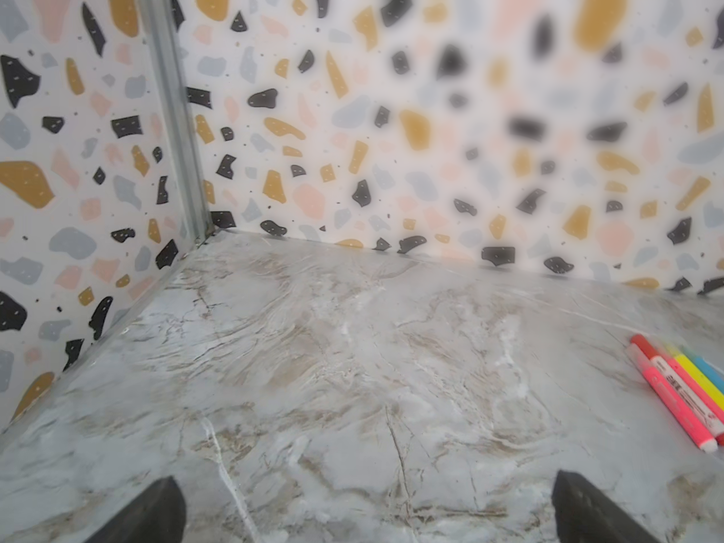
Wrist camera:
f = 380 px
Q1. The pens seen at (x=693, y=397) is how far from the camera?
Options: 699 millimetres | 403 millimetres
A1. 403 millimetres

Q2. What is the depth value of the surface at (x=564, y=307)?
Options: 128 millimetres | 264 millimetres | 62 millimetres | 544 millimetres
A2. 544 millimetres

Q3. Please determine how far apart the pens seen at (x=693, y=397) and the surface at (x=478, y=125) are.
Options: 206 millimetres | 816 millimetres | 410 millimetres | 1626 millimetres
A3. 410 millimetres

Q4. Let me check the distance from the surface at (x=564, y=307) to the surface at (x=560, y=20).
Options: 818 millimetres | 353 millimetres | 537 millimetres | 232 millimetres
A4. 353 millimetres

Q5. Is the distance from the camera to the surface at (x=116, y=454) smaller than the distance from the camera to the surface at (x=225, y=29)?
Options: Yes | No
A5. Yes

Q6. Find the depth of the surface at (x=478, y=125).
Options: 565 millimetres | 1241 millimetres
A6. 565 millimetres

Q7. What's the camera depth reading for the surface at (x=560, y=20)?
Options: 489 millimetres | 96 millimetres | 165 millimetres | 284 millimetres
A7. 489 millimetres

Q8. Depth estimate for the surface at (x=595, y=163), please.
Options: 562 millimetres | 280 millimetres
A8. 562 millimetres

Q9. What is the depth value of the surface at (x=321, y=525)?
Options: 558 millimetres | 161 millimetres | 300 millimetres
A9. 300 millimetres

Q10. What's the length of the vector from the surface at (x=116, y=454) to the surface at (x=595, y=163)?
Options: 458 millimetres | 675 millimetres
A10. 675 millimetres

